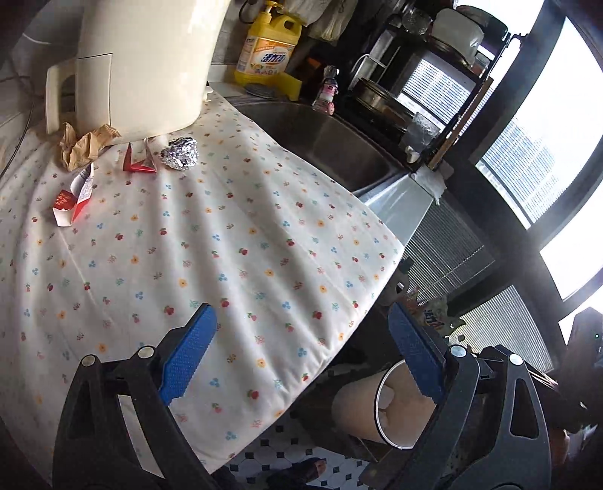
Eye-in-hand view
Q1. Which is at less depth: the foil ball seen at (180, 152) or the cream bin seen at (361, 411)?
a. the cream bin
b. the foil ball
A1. b. the foil ball

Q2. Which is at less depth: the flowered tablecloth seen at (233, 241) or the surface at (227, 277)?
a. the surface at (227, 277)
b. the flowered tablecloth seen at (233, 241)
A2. a. the surface at (227, 277)

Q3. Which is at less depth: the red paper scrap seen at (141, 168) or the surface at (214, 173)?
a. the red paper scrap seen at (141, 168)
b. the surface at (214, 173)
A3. a. the red paper scrap seen at (141, 168)

